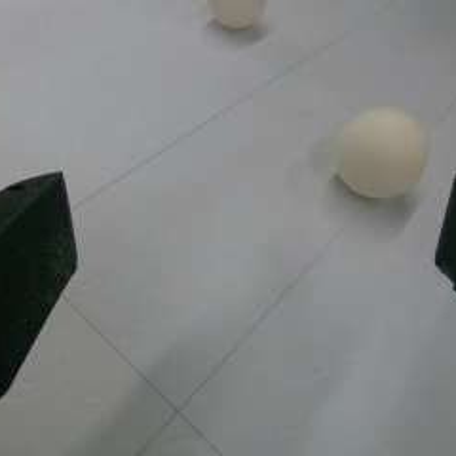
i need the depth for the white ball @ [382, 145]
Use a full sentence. Along the camera's viewing axis, the white ball @ [382, 145] is 6.8 in out.
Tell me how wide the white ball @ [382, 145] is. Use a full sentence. The real width of the white ball @ [382, 145] is roughly 1.5 in.
